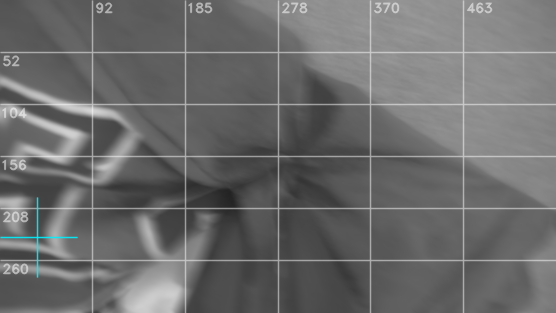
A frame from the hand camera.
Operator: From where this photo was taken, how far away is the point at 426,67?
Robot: 9.3 cm.
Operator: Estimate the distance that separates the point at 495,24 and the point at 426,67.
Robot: 4.3 cm.
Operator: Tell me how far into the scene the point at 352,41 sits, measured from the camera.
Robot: 9.2 cm.
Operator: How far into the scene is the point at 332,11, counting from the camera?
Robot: 9.2 cm.
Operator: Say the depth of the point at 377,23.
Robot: 9.2 cm.
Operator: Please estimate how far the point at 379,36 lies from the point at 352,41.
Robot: 1.2 cm.
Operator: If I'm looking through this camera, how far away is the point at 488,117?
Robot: 9.4 cm.
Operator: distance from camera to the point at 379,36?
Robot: 9.2 cm.
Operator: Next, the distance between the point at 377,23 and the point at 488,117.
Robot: 6.7 cm.
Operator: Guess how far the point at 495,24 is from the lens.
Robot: 9.3 cm.
